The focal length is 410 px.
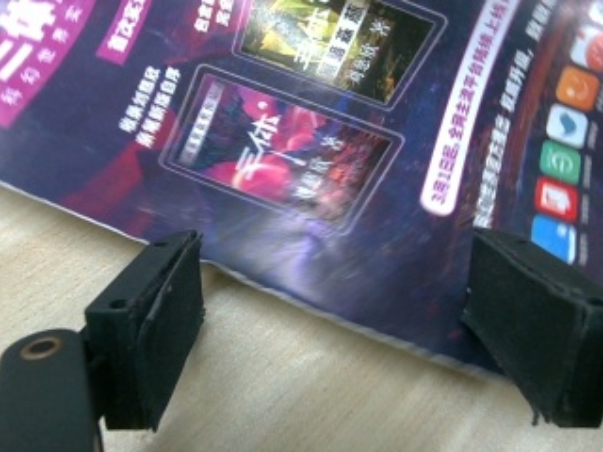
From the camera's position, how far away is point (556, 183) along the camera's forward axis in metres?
0.126

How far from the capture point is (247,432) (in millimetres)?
96

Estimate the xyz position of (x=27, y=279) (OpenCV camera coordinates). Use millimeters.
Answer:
(-72, 14, 107)

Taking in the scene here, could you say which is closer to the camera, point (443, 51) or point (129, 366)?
point (129, 366)

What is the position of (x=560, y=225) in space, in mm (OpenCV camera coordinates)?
(73, 0, 115)

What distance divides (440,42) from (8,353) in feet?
0.470

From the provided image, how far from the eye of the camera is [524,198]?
0.395ft

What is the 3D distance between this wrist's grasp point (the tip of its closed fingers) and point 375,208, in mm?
17

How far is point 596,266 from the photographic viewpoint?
10.8cm

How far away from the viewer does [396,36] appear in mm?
137

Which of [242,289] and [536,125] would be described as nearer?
[242,289]

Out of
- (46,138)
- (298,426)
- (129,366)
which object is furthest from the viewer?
(46,138)

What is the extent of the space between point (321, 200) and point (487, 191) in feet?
0.160

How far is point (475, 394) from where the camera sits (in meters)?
0.104

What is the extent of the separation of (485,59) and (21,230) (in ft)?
0.499

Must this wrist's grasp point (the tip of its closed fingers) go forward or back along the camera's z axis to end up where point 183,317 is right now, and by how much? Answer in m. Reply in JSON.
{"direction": "back", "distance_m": 0.034}

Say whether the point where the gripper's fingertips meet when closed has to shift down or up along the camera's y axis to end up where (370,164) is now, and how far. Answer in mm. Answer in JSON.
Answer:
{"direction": "up", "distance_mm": 26}

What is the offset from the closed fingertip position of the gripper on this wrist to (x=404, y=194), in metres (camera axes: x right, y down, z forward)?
(0.020, -0.017, 0.005)

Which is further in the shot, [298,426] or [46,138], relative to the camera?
[46,138]

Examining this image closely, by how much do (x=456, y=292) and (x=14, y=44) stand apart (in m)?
0.152

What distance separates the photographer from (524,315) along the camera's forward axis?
0.242 ft

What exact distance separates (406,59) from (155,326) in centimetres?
11.5

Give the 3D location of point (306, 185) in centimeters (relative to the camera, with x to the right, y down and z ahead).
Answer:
(0.1, -1.2, 11.9)

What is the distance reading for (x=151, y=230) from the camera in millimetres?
108

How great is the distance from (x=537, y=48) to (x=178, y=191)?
0.131 metres

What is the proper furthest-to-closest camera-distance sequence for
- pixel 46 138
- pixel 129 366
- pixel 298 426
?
pixel 46 138 → pixel 298 426 → pixel 129 366

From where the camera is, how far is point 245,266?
0.358 feet
